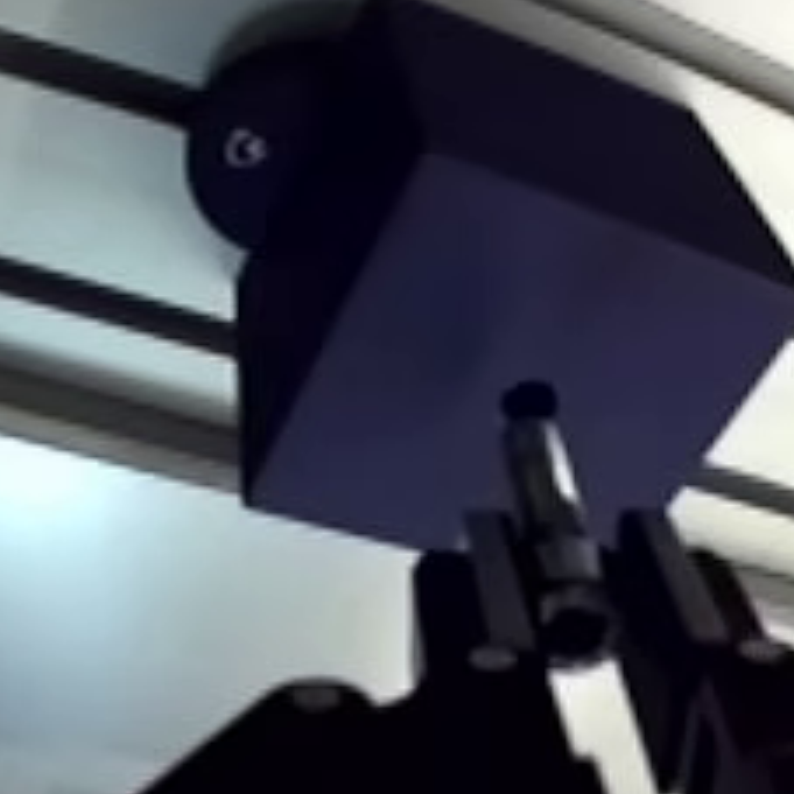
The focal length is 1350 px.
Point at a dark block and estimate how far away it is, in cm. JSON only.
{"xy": [519, 239], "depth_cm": 20.3}
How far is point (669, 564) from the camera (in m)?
0.159
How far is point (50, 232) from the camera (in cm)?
27.5
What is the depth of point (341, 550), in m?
0.328
